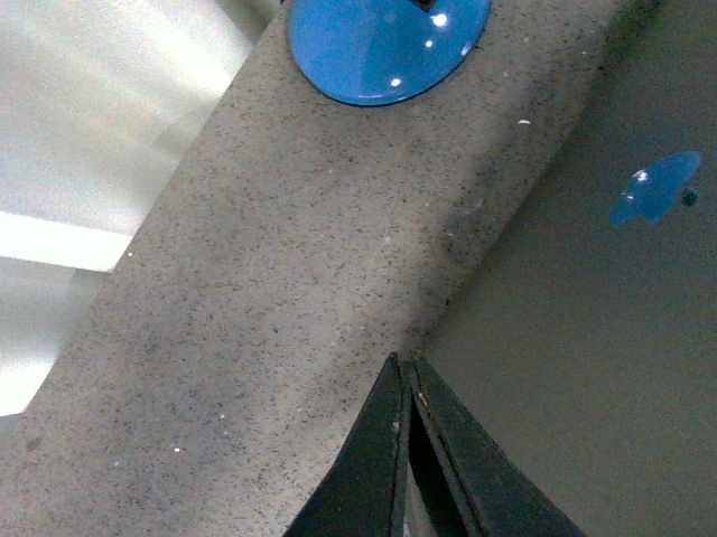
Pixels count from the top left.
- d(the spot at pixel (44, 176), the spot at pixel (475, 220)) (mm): 267
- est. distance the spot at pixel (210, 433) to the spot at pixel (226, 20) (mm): 293
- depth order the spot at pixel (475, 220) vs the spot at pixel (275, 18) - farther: spot at pixel (275, 18)
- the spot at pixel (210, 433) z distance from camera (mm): 301
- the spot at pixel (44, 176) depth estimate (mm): 276
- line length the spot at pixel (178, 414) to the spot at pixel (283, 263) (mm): 130
